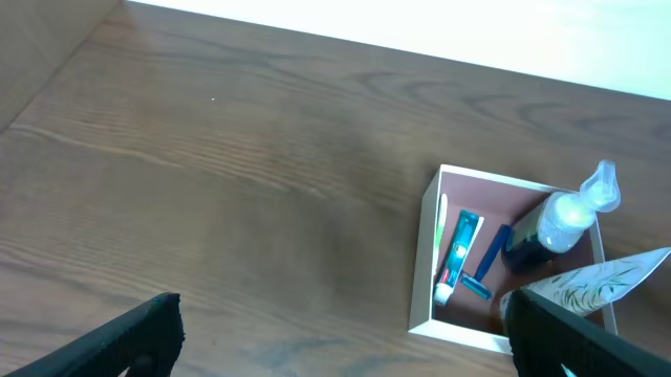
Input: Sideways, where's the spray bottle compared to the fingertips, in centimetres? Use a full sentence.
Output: In the left-right direction, the spray bottle is displaced from the claw by 23.2 cm to the right.
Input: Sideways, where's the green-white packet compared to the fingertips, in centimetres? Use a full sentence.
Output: In the left-right direction, the green-white packet is displaced from the claw by 23.1 cm to the right.
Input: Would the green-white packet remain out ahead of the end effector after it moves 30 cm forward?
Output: No.
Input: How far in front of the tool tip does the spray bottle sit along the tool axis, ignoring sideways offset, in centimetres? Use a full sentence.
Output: Projected onto the approach axis, the distance from the fingertips to the spray bottle comes to 24.4 cm.
